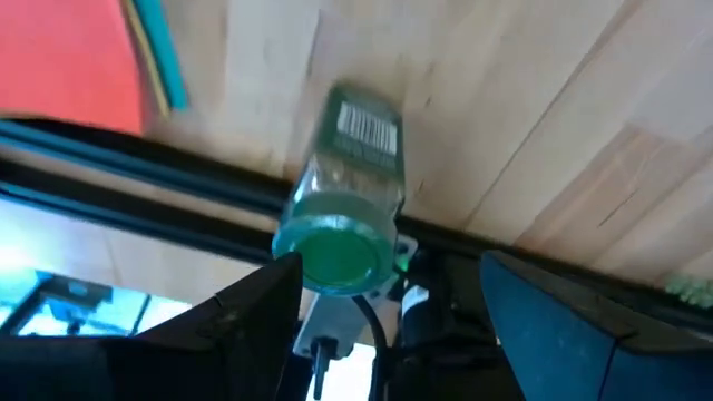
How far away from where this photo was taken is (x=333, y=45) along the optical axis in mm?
185

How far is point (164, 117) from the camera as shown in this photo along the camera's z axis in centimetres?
21.8

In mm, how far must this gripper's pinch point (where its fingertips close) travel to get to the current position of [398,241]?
134

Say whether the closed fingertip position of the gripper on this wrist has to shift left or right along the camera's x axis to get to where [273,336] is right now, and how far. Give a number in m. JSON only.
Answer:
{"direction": "left", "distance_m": 0.029}

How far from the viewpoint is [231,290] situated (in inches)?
3.04

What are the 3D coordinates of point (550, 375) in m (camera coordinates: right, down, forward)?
(0.040, 0.036, 0.074)

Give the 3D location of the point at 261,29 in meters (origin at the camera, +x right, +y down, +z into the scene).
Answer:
(-0.050, -0.088, 0.182)

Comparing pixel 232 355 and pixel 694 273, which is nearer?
pixel 232 355

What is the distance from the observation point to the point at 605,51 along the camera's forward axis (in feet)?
0.581

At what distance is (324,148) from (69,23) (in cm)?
14.0

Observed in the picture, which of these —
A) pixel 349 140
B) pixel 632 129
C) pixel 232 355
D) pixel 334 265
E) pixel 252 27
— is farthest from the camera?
pixel 632 129

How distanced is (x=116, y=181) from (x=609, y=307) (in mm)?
286

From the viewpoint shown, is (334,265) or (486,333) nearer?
(334,265)

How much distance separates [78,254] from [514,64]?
0.360 metres

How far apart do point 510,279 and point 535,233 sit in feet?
0.644

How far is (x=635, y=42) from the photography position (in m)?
0.174

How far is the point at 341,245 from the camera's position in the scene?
0.417 ft

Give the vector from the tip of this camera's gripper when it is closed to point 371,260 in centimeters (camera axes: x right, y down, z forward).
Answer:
(-0.6, 0.1, 2.0)

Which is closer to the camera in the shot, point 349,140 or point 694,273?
point 349,140

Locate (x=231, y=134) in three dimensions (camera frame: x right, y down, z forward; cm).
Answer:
(-8.0, -4.3, 22.5)

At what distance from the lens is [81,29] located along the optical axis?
0.170 metres

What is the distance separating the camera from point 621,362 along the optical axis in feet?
0.184

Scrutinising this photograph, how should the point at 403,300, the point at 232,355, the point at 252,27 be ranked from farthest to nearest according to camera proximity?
1. the point at 403,300
2. the point at 252,27
3. the point at 232,355

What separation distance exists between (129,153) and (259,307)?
19.9cm

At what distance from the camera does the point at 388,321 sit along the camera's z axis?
0.325 m

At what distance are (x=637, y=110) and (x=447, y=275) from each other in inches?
5.64

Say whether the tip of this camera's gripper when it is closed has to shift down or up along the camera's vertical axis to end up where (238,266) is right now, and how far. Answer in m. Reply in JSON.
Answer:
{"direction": "down", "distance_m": 0.033}
